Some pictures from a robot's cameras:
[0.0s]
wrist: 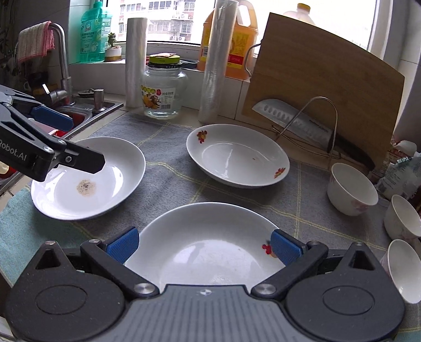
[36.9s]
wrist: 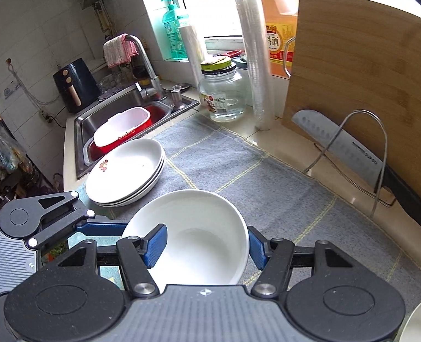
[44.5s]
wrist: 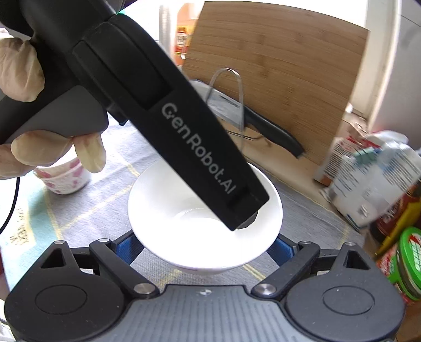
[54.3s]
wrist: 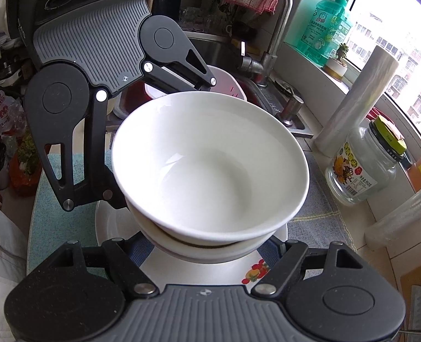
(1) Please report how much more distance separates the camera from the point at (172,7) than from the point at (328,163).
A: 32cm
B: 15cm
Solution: A
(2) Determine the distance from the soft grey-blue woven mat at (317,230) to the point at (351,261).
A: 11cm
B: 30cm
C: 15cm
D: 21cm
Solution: D
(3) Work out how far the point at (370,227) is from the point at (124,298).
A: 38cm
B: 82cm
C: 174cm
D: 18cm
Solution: A
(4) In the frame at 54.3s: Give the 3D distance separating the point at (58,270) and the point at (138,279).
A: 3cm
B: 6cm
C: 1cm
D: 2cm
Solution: A
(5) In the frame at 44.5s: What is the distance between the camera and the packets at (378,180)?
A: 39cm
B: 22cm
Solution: B
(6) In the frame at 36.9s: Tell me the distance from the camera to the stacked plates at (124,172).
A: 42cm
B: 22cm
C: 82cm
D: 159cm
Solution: A
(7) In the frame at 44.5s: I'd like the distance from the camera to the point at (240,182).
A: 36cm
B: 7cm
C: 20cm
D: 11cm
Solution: B
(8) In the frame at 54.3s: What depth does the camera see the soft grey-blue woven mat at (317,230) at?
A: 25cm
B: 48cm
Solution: A
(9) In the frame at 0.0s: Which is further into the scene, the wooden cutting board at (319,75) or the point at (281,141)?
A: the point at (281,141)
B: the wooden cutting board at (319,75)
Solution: A
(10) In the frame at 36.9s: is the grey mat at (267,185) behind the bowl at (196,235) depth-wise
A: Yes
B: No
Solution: A
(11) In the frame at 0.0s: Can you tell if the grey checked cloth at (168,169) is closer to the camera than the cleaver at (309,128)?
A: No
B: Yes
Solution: B
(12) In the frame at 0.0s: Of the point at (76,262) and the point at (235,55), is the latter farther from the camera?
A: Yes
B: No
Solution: A
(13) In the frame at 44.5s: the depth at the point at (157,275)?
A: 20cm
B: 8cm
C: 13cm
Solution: A
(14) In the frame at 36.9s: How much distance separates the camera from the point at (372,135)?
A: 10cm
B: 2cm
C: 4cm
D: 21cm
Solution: D
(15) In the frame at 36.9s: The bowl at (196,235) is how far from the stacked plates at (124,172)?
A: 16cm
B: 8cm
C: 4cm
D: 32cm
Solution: D
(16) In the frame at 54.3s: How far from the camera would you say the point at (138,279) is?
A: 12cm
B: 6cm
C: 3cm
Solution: B
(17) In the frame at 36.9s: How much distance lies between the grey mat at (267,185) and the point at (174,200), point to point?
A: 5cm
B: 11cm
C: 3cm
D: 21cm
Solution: D
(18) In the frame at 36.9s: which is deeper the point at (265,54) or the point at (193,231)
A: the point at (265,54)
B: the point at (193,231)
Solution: A
